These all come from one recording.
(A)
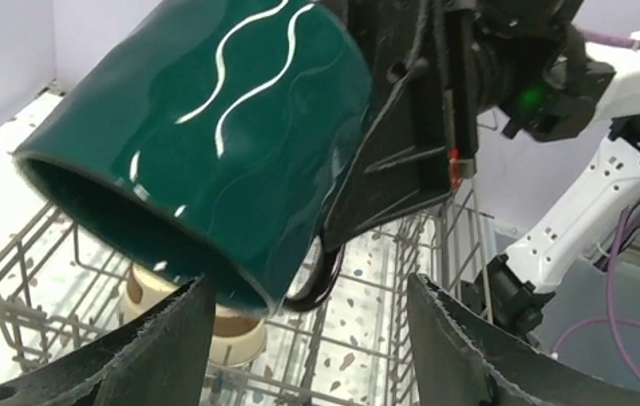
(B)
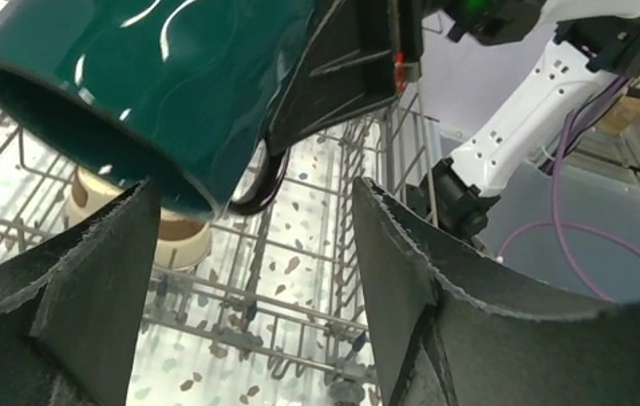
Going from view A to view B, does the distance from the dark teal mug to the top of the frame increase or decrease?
decrease
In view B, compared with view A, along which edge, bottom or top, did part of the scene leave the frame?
top
